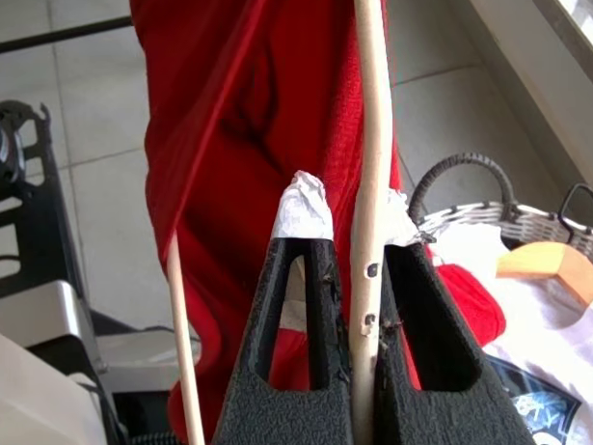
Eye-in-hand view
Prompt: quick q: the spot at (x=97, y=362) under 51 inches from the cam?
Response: yes

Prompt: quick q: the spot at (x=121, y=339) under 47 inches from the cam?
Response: yes

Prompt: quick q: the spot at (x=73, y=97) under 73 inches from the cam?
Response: yes

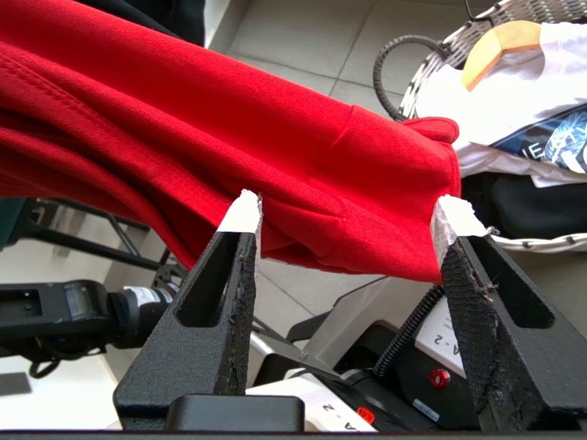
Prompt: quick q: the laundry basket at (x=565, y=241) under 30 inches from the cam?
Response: yes

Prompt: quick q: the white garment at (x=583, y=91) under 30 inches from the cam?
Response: yes

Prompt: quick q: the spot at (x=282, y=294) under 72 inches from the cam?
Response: yes

